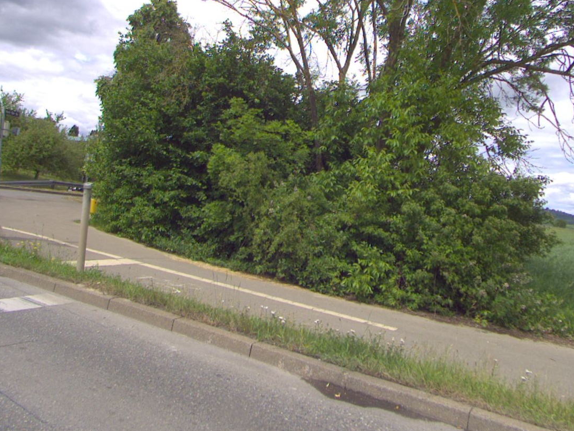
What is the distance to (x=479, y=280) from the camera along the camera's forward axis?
33.5ft

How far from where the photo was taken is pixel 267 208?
423 inches

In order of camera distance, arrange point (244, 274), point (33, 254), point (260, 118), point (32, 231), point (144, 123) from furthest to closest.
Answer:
point (260, 118) → point (144, 123) → point (32, 231) → point (244, 274) → point (33, 254)

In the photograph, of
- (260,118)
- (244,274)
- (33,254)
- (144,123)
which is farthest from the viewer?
(260,118)

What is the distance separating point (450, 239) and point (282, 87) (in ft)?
19.6

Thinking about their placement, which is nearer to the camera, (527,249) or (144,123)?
(527,249)

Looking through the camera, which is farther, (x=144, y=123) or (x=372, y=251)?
(x=144, y=123)

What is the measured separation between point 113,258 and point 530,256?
8.35m

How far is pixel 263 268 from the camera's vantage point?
10920 mm

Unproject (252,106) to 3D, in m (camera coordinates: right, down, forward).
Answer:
(-0.95, -2.86, 14.12)

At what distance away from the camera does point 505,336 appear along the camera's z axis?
29.7ft

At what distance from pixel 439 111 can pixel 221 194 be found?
5.57 metres

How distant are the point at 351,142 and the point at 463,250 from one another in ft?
11.3

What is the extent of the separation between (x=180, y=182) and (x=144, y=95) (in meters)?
3.02

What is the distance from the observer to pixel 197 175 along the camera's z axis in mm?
13659

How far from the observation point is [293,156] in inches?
528

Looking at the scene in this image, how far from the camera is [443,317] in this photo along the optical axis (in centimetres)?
975

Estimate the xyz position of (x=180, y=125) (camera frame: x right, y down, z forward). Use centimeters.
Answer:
(-272, -220, 1313)

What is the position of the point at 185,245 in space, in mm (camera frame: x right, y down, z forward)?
(-2491, 694, 12679)

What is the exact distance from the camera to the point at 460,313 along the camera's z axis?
1030cm

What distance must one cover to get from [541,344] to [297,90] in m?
9.11

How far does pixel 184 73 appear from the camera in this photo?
46.6ft

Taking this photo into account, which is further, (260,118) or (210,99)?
(260,118)
